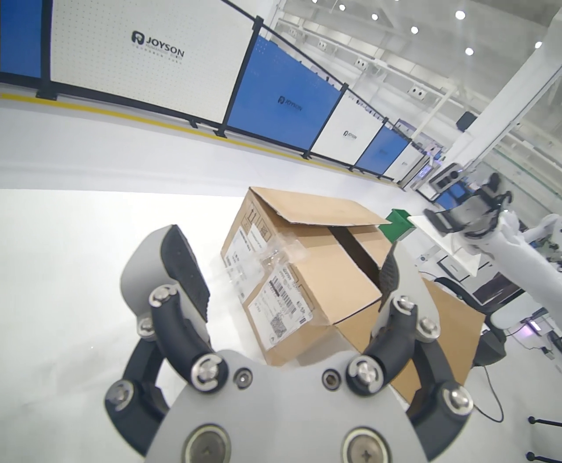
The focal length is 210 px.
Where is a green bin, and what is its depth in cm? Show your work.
Pixel: (401, 226)
Endpoints: (388, 215), (405, 234)
Apparent size = sqrt((405 - 388)^2 + (234 - 215)^2) = 25 px
Actual size ≈ 23.6 cm
Distance from the camera = focal length * actual size / apparent size = 210 * 23.6 / 25 = 198.2 cm
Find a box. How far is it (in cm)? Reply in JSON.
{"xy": [303, 259], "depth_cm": 27.6}
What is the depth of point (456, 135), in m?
5.104
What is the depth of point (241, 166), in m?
2.224
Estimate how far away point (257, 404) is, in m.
0.052
